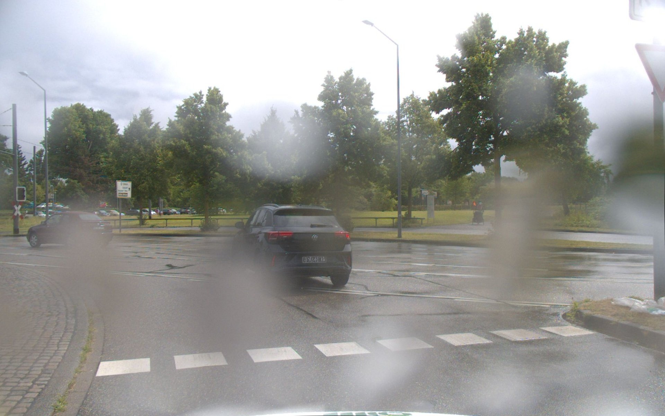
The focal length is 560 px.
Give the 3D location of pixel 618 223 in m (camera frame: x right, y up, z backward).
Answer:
(18.26, -1.15, -36.37)

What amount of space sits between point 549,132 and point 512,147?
247 centimetres

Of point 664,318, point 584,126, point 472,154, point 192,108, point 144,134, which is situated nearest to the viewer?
point 664,318

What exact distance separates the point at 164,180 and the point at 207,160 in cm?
1541

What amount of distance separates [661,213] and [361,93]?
1838 cm

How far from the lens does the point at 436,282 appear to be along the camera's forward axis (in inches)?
452

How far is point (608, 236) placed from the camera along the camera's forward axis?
1068 inches

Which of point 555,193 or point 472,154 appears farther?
point 555,193

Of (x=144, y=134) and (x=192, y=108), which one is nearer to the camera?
(x=192, y=108)

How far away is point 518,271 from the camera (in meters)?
14.0

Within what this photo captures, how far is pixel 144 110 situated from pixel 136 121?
121 cm

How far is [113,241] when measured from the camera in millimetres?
22682

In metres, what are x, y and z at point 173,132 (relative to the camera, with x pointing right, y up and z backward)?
(-10.34, 4.31, -35.22)

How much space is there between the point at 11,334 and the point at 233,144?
3230 cm

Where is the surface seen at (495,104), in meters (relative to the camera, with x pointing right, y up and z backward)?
(6.94, 4.18, -24.66)

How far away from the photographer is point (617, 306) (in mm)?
7575

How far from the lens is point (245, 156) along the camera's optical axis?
36575mm

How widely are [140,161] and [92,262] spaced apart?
1271 inches

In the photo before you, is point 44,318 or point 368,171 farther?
point 368,171

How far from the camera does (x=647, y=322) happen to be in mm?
6695

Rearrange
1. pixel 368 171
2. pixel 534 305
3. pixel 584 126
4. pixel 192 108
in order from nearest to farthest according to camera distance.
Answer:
1. pixel 534 305
2. pixel 584 126
3. pixel 368 171
4. pixel 192 108

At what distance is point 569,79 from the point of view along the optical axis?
2428 cm

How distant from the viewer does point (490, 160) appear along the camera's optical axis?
91.3 ft
